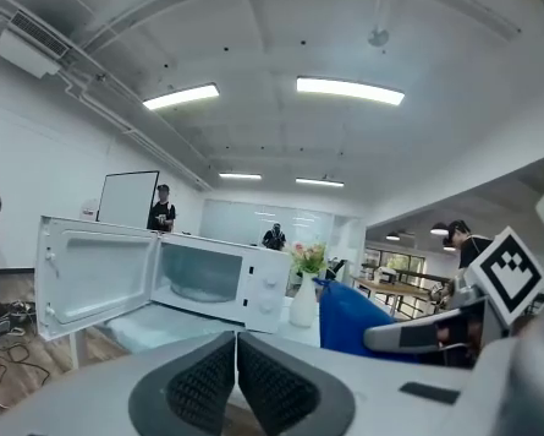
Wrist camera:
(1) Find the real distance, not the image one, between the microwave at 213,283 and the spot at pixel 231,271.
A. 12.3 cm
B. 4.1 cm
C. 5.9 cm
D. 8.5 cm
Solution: D
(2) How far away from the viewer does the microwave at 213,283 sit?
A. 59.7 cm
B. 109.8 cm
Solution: A
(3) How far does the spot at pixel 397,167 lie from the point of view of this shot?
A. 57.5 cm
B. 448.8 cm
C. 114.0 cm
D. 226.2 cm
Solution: B
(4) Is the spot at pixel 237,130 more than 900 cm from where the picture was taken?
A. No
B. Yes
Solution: A
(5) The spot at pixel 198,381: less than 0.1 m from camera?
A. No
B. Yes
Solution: B
